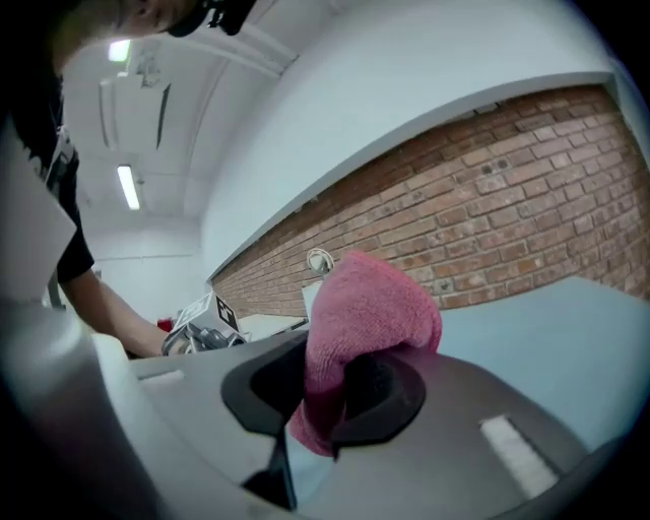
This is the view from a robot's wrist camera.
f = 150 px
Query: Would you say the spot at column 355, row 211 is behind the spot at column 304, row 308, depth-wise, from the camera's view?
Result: No.
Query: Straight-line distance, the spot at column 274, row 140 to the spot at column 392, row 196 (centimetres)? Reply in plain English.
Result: In the real scene, the spot at column 274, row 140 and the spot at column 392, row 196 are separated by 90.9 cm, point to point.
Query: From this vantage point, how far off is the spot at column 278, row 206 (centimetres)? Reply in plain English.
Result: By my estimate, the spot at column 278, row 206 is 86.6 cm from the camera.
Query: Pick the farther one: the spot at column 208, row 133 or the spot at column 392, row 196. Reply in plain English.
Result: In terms of distance to the camera, between the spot at column 208, row 133 and the spot at column 392, row 196 the larger belongs to the spot at column 208, row 133.
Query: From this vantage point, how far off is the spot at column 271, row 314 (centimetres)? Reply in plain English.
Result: The distance between the lens and the spot at column 271, row 314 is 126.1 cm.
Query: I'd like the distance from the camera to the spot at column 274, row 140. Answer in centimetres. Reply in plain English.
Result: The distance between the lens and the spot at column 274, row 140 is 89.3 cm.
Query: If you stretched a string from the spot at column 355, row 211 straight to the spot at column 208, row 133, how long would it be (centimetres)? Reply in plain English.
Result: As the crow flies, the spot at column 355, row 211 to the spot at column 208, row 133 is 240.9 cm.
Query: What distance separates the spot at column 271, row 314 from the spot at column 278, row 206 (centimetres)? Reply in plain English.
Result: Going straight from the spot at column 271, row 314 to the spot at column 278, row 206 covers 92.5 cm.
